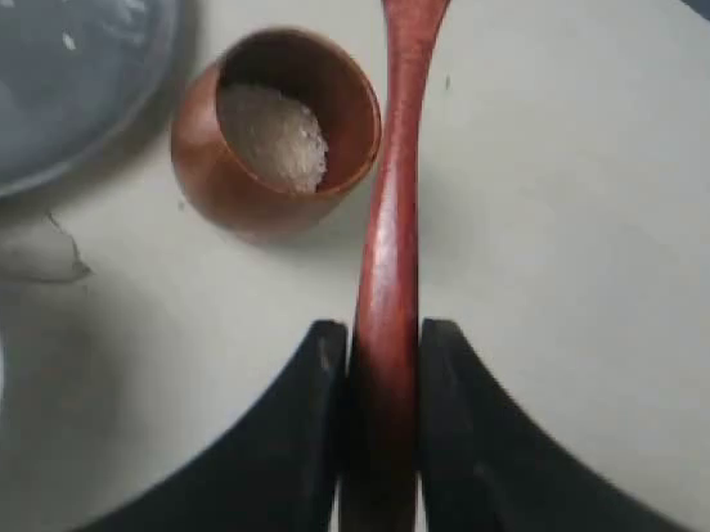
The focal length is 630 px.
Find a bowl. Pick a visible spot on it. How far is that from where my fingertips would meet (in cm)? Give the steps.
Where the fingertips would meet: at (386, 366), depth: about 12.0 cm
Bowl: at (295, 62), depth: about 25.5 cm
Forward = object depth - fingertip depth = 25.5 - 12.0 = 13.5 cm
Right of the fingertips: about -3.7 cm
Down from the fingertips: about -8.7 cm
Distance = sqrt(forward^2 + right^2 + down^2) = sqrt(13.5^2 + (-3.7)^2 + (-8.7)^2) = 16.5 cm
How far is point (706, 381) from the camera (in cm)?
40.9
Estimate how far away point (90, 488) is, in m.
0.245
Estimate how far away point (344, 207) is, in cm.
32.0
